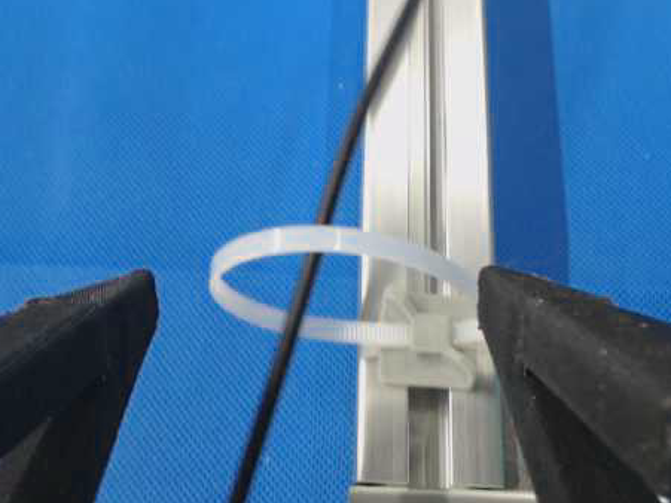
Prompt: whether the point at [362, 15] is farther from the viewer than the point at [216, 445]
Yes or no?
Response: Yes

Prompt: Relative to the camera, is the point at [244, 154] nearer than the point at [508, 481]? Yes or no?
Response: No

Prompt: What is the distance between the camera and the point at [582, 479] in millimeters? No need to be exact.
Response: 125

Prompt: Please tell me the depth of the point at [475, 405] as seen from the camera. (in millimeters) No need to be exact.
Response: 194

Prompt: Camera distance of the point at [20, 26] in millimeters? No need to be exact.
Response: 276

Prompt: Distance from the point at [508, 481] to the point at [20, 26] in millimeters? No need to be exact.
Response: 187

